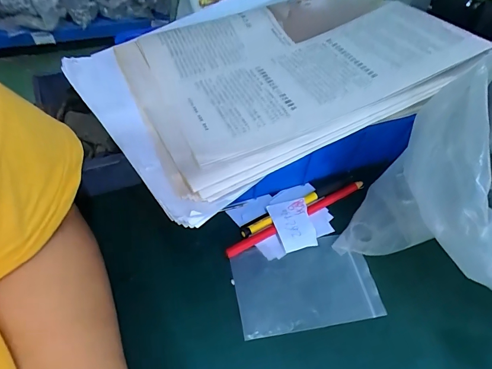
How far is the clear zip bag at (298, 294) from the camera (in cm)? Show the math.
Edge pixels: (236, 300), (372, 276)
Physical span across the view ≈ 12.2 cm
Apparent span = √((372 − 236)² + (300 − 276)²) = 138 px
Focal length ≈ 350 px
Distance from the camera = focal length × physical span ÷ apparent span = 350 × 12.2 ÷ 138 = 30.9 cm
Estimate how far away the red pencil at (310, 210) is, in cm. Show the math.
Edge pixels: (225, 255), (361, 182)
Physical span across the view ≈ 15.3 cm
Apparent span = √((361 − 225)² + (255 − 182)²) = 154 px
Distance from the camera = focal length × physical span ÷ apparent span = 350 × 15.3 ÷ 154 = 34.8 cm
